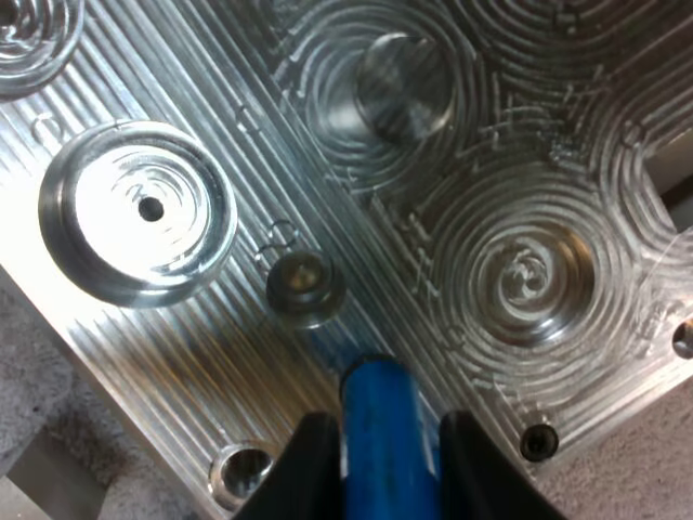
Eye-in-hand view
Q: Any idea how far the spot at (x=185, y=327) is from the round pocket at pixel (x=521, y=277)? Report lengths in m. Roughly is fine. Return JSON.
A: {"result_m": 0.08}
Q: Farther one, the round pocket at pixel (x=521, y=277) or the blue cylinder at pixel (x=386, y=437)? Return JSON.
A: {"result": "round pocket"}
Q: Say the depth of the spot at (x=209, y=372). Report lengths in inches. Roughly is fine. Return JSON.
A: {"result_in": 6}
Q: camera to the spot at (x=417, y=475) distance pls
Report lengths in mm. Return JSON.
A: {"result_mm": 105}
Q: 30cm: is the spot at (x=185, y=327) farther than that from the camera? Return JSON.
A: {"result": false}
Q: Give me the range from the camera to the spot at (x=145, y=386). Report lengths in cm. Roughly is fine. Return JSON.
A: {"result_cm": 15}
